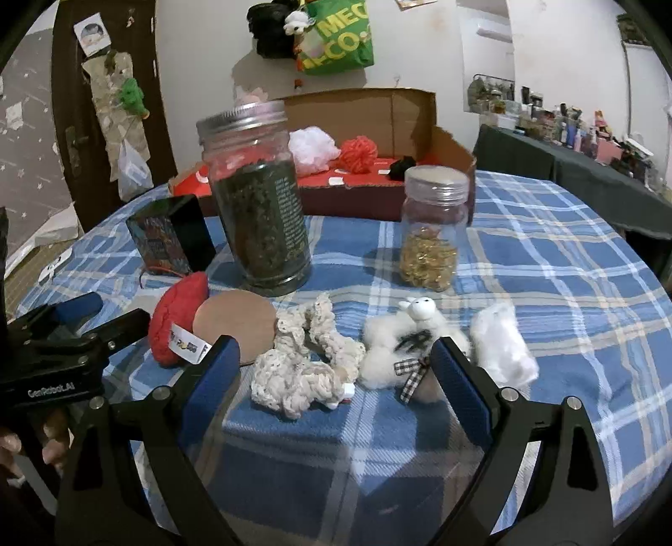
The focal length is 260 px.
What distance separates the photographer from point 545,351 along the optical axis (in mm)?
113

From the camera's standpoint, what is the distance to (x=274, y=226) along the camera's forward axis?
0.16 m

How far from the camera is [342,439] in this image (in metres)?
0.10

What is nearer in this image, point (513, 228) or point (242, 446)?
point (242, 446)

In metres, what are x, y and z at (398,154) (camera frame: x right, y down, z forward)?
(0.121, -0.213, 0.443)

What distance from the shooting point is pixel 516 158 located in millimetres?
707

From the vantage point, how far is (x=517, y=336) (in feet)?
0.35

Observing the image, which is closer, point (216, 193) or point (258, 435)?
point (258, 435)

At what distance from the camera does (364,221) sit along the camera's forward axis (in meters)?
0.25

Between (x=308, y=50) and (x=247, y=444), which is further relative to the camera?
(x=308, y=50)

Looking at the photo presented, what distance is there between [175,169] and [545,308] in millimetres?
1931

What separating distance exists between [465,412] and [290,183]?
0.15 metres

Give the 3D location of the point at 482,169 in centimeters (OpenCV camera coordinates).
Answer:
(72.2, -47.5, 104.2)

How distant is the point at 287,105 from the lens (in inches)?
16.62

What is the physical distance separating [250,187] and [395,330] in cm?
11.5

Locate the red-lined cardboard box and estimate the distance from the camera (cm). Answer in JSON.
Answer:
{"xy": [420, 126], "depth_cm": 40.2}

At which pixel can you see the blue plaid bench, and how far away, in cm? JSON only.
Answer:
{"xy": [546, 260], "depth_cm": 18.1}

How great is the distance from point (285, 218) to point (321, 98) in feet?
1.23

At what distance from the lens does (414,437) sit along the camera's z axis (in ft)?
0.31
